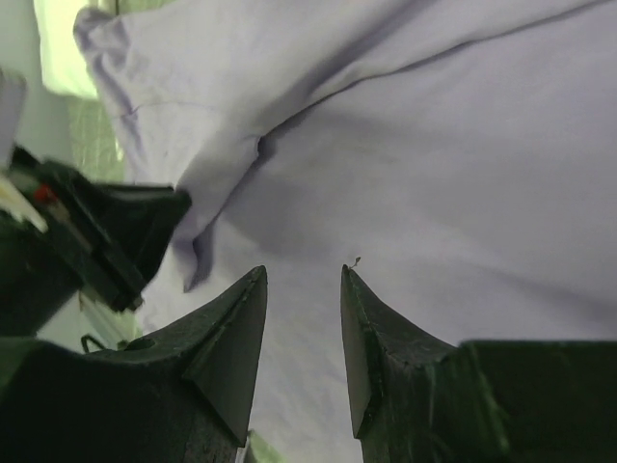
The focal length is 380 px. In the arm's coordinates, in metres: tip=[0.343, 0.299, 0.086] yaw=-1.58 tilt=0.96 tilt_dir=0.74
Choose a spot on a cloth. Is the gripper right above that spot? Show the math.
Cloth: pixel (450, 161)
Spot straight below the gripper: (398, 243)
Offset right in the picture ≈ 0.025 m
Offset up in the picture ≈ 0.043 m
Picture right, in the arm's axes = (cos(yaw), sin(yaw)) = (cos(-1.58), sin(-1.58)) = (-0.009, -1.000)
Picture up, in the arm's axes = (-sin(yaw), cos(yaw)) = (1.000, -0.009)
Move = offset right · picture right + offset up · picture up = 0.025 · (-0.009, -1.000) + 0.043 · (1.000, -0.009) = (0.043, -0.025) m
New position = tip + move = (0.343, 0.299) + (0.043, -0.025) = (0.386, 0.274) m
Length of the move = √(0.043² + (-0.025)²) = 0.050 m
Lined up (within 0.02 m)? 0.050 ≥ 0.02, so no
